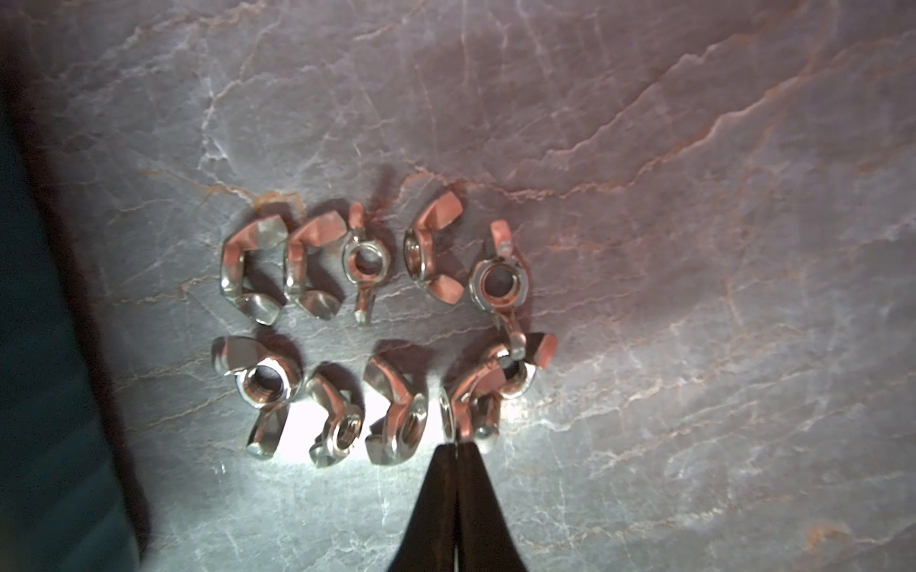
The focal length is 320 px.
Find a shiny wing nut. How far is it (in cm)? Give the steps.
Location: (389, 445)
Endpoints: (394, 368), (397, 463)
Size in pixels = √((397 - 394)² + (463 - 368)²) = 95 px
True size ≈ 3.1 cm
Depth = focal length × true size / size in pixels = 320 × 3.1 / 95 = 10.4 cm
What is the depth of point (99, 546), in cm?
10.5
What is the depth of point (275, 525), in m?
0.128
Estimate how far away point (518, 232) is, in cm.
10.8
